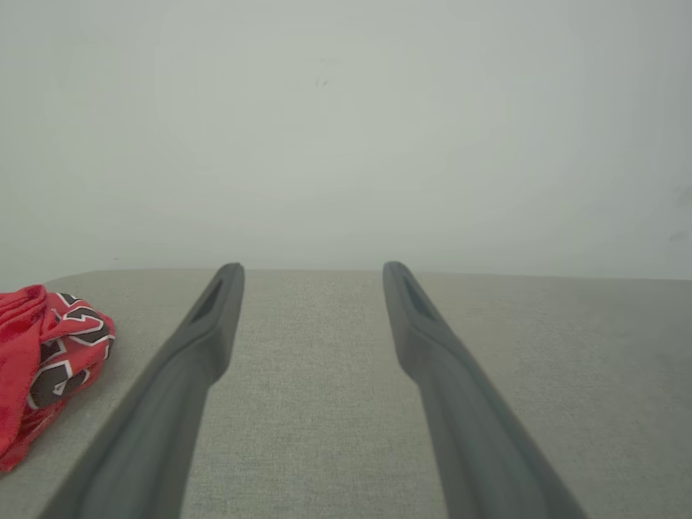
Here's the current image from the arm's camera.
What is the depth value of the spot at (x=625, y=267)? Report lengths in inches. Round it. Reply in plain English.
The estimated depth of the spot at (x=625, y=267) from the camera is 29 inches.

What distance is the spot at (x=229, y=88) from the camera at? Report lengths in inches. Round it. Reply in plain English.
The picture puts the spot at (x=229, y=88) at a depth of 21 inches.

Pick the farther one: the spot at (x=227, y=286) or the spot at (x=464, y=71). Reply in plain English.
Between the spot at (x=227, y=286) and the spot at (x=464, y=71), the object deeper in the scene is the spot at (x=464, y=71).

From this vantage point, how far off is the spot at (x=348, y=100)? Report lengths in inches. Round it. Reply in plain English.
In this image, the depth of the spot at (x=348, y=100) is roughly 22 inches.

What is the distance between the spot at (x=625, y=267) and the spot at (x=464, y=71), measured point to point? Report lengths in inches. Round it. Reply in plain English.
Going straight from the spot at (x=625, y=267) to the spot at (x=464, y=71) covers 21 inches.

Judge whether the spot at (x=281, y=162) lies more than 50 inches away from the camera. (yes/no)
No.

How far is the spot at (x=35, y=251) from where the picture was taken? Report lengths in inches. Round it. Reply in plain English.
By my estimate, the spot at (x=35, y=251) is 24 inches from the camera.

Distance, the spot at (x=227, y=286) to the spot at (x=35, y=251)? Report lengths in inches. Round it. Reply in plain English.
Measured in 3D, the distance from the spot at (x=227, y=286) to the spot at (x=35, y=251) is 30 inches.

